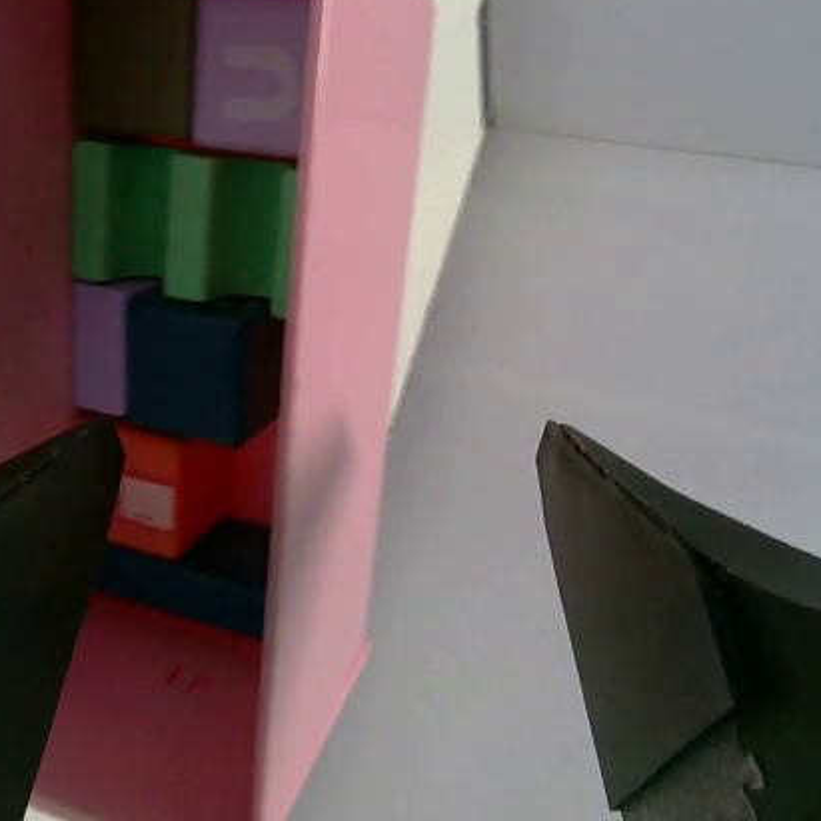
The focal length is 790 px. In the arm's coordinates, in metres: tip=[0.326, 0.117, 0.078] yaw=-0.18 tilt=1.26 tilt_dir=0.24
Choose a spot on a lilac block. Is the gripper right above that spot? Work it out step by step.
Lilac block: pixel (250, 46)
Spot straight below the gripper: (327, 440)
Error right in the image ≈ 0.022 m, after correcting for the viewing angle (in raw pixels, the point is left of the landing spot)
Error up in the image ≈ 0.067 m
Image right, in the arm's axes = (cos(yaw), sin(yaw)) = (cos(-0.18), sin(-0.18)) = (0.984, -0.179)
Image up, in the arm's axes = (-sin(yaw), cos(yaw)) = (0.179, 0.984)
Move = error right × image right + error up × image up = 0.022 × (0.984, -0.179) + 0.067 × (0.179, 0.984) = (0.034, 0.062) m
New position = tip + move = (0.326, 0.117) + (0.034, 0.062) = (0.360, 0.179) m
Length of the move = √(0.034² + 0.062²) = 0.071 m
Lined up (within 0.02 m)? 0.071 ≥ 0.02, so no
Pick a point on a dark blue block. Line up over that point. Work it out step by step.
Dark blue block: pixel (206, 360)
Spot straight below the gripper: (327, 440)
Error right in the image ≈ 0.008 m, after correcting for the viewing angle (in raw pixels, the point is left of the landing spot)
Error up in the image ≈ 0.008 m
Image right, in the arm's axes = (cos(yaw), sin(yaw)) = (cos(-0.18), sin(-0.18)) = (0.984, -0.179)
Image up, in the arm's axes = (-sin(yaw), cos(yaw)) = (0.179, 0.984)
Move = error right × image right + error up × image up = 0.008 × (0.984, -0.179) + 0.008 × (0.179, 0.984) = (0.009, 0.006) m
New position = tip + move = (0.326, 0.117) + (0.009, 0.006) = (0.335, 0.123) m
Length of the move = √(0.009² + 0.006²) = 0.011 m
Lined up to begin with (within 0.02 m)? 0.011 < 0.02, so yes
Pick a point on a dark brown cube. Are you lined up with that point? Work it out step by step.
Dark brown cube: pixel (130, 32)
Spot straight below the gripper: (327, 440)
Error right in the image ≈ 0.022 m, after correcting for the viewing angle (in raw pixels, the point is left of the landing spot)
Error up in the image ≈ 0.069 m
Image right, in the arm's axes = (cos(yaw), sin(yaw)) = (cos(-0.18), sin(-0.18)) = (0.984, -0.179)
Image up, in the arm's axes = (-sin(yaw), cos(yaw)) = (0.179, 0.984)
Move = error right × image right + error up × image up = 0.022 × (0.984, -0.179) + 0.069 × (0.179, 0.984) = (0.034, 0.064) m
New position = tip + move = (0.326, 0.117) + (0.034, 0.064) = (0.360, 0.181) m
Length of the move = √(0.034² + 0.064²) = 0.072 m
Lined up (within 0.02 m)? 0.072 ≥ 0.02, so no
